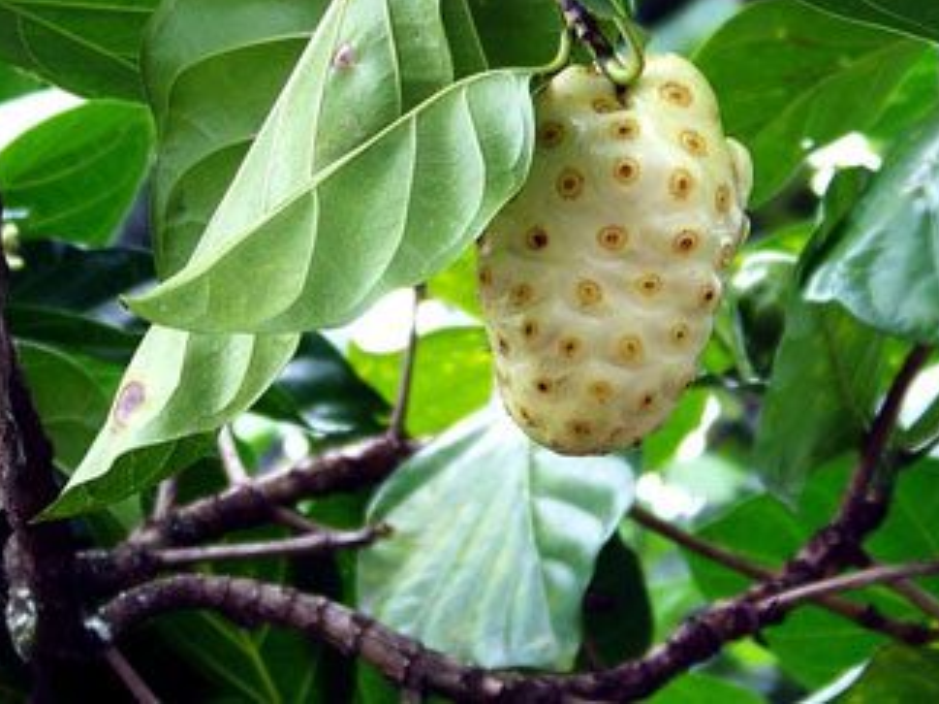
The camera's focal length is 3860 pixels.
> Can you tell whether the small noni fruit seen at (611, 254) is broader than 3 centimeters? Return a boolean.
true
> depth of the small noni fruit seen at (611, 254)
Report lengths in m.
It's 0.916 meters away.
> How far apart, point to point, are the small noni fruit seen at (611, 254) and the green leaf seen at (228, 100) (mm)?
The distance is about 110 millimeters.
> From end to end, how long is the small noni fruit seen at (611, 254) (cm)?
Roughly 9.7 centimeters.
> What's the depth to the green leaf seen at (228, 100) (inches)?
Approximately 37.6 inches.
